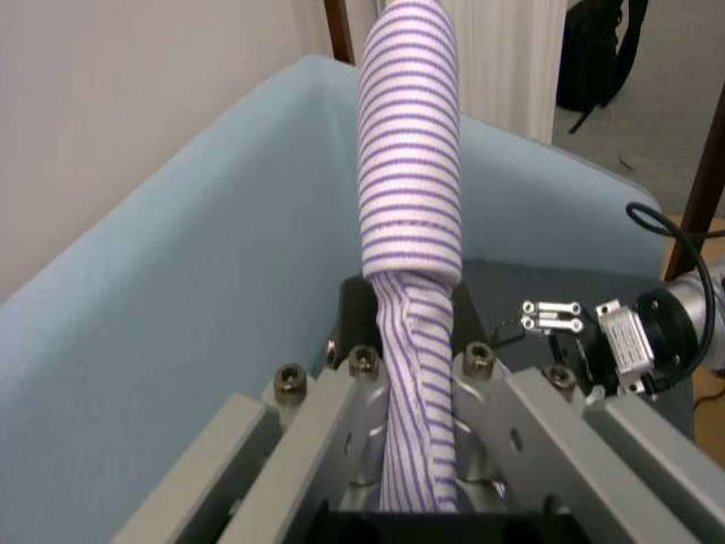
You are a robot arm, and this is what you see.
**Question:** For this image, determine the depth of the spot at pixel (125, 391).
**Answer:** 44.7cm

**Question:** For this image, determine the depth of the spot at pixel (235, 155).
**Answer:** 56.3cm

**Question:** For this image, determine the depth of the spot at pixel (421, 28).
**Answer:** 11.6cm

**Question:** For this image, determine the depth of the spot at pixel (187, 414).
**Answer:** 51.8cm

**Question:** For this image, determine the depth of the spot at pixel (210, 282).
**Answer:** 53.1cm

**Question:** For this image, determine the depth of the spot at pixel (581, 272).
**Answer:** 63.7cm

